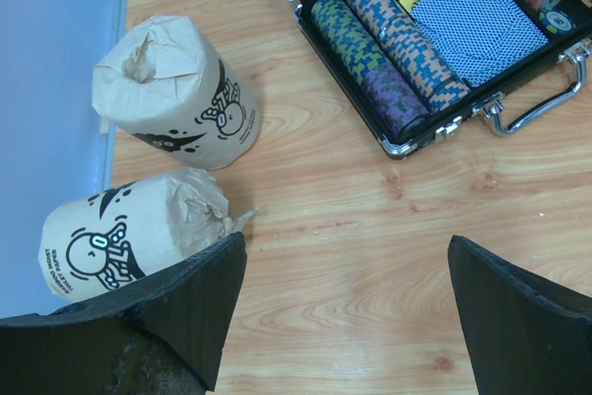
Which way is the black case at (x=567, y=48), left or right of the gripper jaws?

right

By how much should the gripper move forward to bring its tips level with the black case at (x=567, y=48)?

23.3 cm

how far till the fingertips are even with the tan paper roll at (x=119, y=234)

7.1 cm

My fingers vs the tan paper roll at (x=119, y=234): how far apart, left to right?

left 17.8 cm

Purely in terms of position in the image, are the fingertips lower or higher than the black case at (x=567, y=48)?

lower

